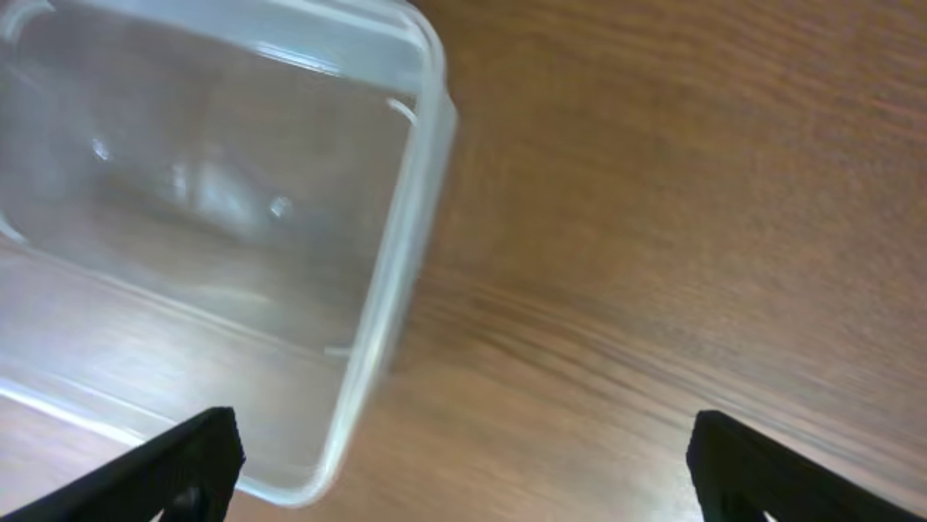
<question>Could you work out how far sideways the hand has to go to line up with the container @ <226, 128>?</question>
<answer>left: 13.7 cm</answer>
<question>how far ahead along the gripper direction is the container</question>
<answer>20.8 cm</answer>
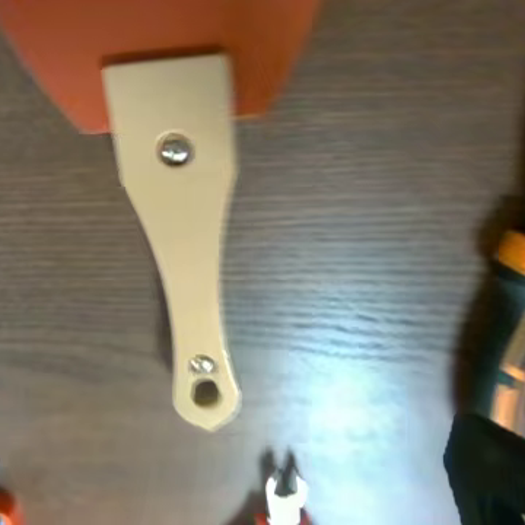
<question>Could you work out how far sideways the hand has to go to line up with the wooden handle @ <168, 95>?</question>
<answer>left: 1.3 cm</answer>
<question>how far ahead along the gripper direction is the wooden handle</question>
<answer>6.6 cm</answer>
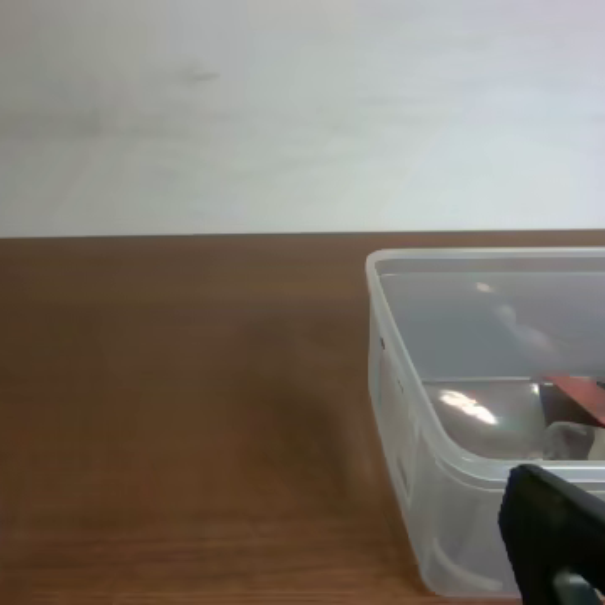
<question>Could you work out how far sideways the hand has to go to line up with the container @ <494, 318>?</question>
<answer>right: 16.5 cm</answer>
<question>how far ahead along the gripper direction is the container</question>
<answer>25.4 cm</answer>
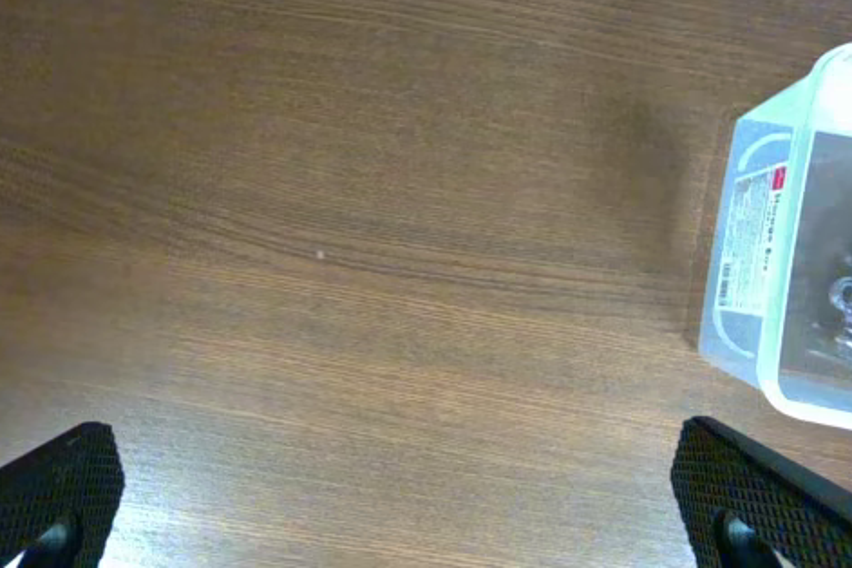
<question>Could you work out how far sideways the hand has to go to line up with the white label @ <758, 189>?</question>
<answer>right: 19.2 cm</answer>
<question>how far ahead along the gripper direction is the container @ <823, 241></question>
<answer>26.7 cm</answer>
